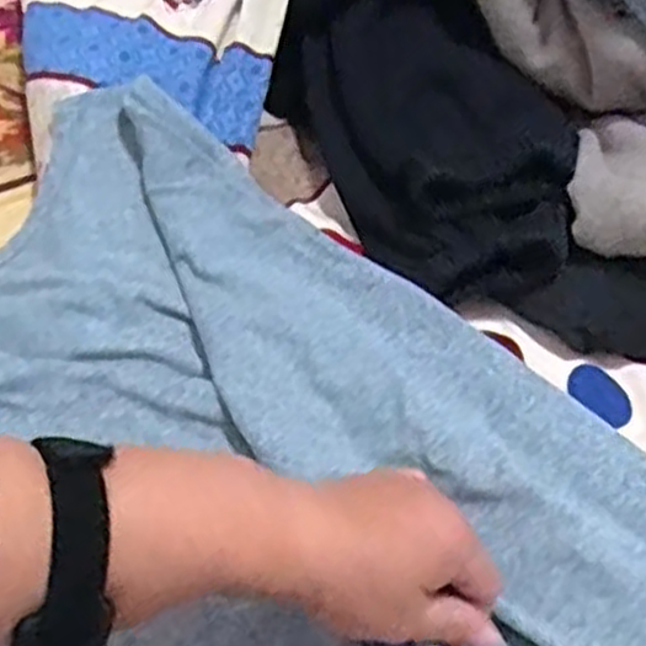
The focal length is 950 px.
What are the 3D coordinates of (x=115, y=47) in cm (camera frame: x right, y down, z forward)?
(-15.8, -20.9, 70.6)

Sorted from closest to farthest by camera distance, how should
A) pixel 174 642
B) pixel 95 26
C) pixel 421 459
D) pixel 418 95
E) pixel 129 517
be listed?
pixel 129 517
pixel 174 642
pixel 421 459
pixel 418 95
pixel 95 26

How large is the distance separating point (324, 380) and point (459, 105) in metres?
0.22

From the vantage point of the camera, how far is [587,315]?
582mm

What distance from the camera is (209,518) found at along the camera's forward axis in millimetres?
363

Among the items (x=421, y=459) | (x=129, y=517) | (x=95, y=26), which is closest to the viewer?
(x=129, y=517)

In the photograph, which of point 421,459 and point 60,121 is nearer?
point 421,459

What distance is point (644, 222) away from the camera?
21.21 inches

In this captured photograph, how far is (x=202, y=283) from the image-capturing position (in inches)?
22.83

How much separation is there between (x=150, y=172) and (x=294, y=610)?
308mm

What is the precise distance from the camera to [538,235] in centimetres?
55.8

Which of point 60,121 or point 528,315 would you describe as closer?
point 528,315

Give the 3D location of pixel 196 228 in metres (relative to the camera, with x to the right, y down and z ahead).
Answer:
(-0.081, -0.061, 0.605)

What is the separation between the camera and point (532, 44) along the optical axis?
24.44 inches

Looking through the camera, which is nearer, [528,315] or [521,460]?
[521,460]

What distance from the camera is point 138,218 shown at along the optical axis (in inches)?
24.35

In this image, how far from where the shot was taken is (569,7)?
0.63 m

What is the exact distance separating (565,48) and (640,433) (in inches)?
10.17

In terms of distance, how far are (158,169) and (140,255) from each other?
64 millimetres

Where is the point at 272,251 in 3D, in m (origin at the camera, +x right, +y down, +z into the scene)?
(-0.032, -0.045, 0.599)

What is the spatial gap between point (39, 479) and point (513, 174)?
0.36 meters

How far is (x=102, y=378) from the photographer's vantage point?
534 mm

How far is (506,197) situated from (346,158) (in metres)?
0.13
